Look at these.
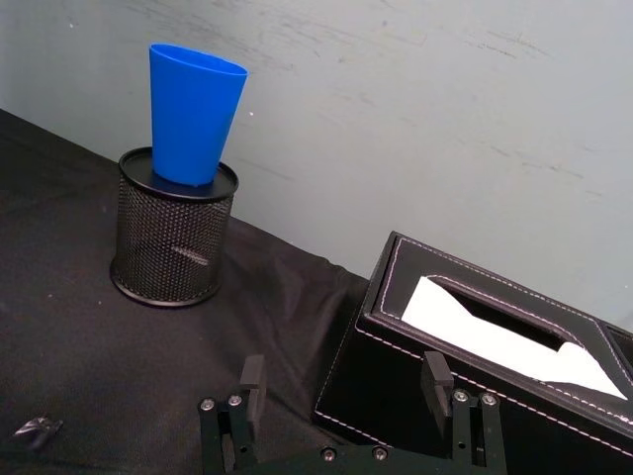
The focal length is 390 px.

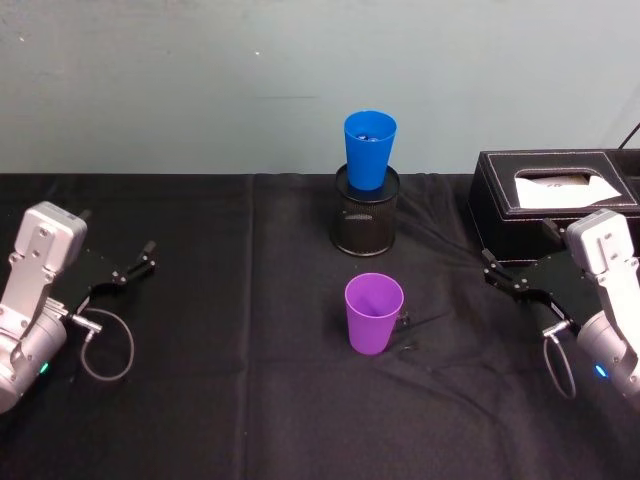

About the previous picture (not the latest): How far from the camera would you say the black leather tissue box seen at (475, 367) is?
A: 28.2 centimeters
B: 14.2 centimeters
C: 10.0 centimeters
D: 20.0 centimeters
D
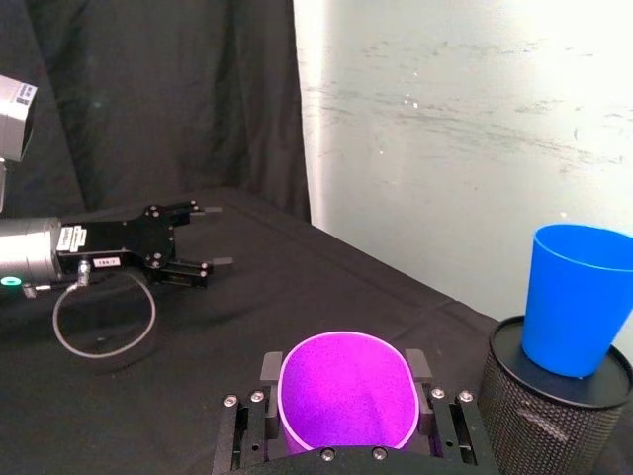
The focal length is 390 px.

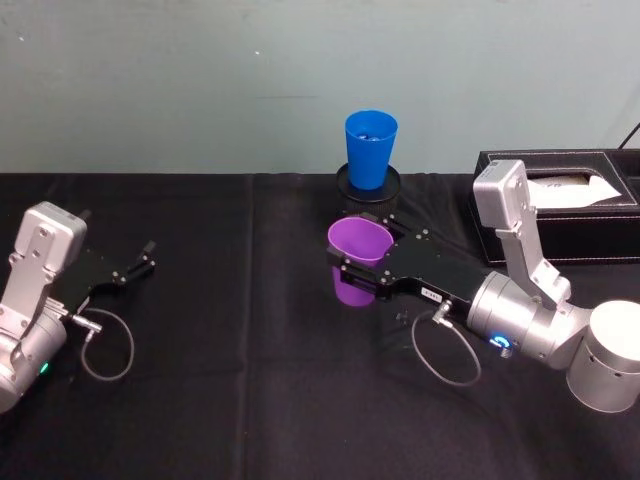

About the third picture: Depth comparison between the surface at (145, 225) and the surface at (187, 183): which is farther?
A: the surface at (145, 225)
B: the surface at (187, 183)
B
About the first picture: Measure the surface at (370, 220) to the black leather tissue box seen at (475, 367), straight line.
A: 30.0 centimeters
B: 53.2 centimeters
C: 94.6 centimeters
B
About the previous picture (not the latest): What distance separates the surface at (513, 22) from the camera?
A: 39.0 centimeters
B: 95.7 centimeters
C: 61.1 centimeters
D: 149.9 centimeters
C
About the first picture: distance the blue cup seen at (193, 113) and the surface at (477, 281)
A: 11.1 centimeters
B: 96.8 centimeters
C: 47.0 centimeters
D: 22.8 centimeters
D
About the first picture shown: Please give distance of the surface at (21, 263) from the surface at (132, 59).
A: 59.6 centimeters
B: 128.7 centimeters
A
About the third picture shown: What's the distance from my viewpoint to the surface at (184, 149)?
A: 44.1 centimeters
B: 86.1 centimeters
B
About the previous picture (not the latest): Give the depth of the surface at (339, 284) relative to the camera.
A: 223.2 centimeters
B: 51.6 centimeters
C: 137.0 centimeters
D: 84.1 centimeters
B
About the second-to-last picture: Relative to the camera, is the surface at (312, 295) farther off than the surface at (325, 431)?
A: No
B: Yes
B
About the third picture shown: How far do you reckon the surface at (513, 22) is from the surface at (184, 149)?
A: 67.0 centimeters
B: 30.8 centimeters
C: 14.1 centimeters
A
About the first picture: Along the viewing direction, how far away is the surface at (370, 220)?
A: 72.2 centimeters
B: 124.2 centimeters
A
